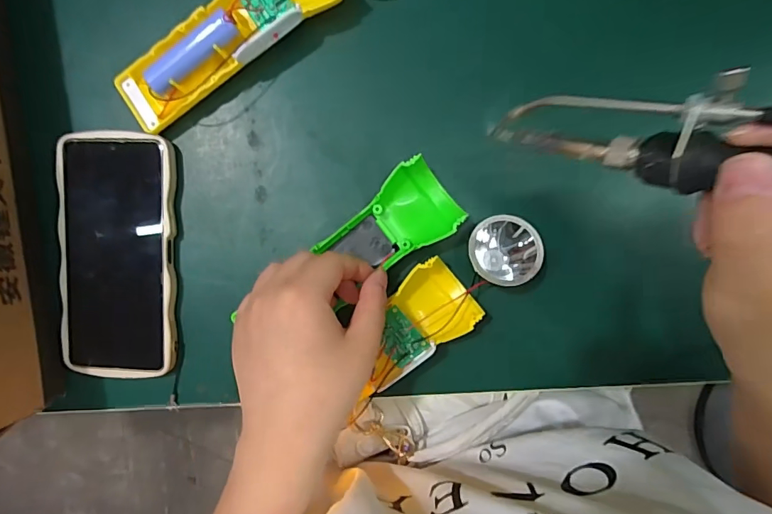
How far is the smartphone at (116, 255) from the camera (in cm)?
32.6
